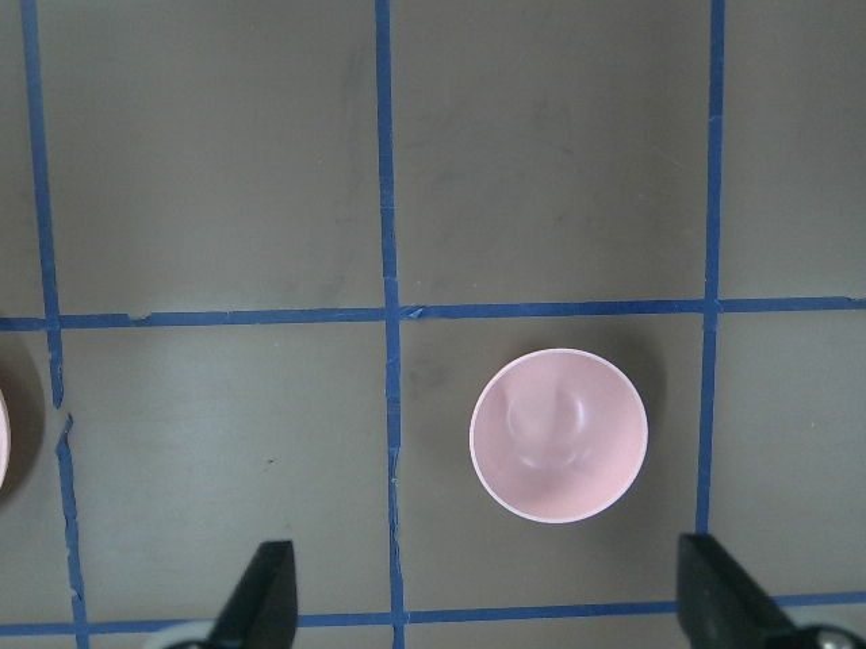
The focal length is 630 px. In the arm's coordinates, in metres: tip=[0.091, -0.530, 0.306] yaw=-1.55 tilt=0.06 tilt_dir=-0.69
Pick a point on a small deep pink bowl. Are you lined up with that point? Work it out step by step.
Small deep pink bowl: pixel (558, 429)
Where the gripper would land: (439, 381)
Offset right in the image ≈ 0.087 m
Offset up in the image ≈ -0.038 m
Image right, in the arm's axes = (cos(yaw), sin(yaw)) = (cos(-1.55), sin(-1.55)) = (0.021, -1.000)
Image up, in the arm's axes = (-sin(yaw), cos(yaw)) = (1.000, 0.021)
Move = offset right · image right + offset up · image up = 0.087 · (0.021, -1.000) + (-0.038) · (1.000, 0.021) = (-0.036, -0.088) m
Target = tip + move = (0.091, -0.530) + (-0.036, -0.088) = (0.055, -0.618) m
Distance to move = √((-0.036)² + (-0.088)²) = 0.095 m
Lined up (within 0.02 m)? 0.095 ≥ 0.02, so no
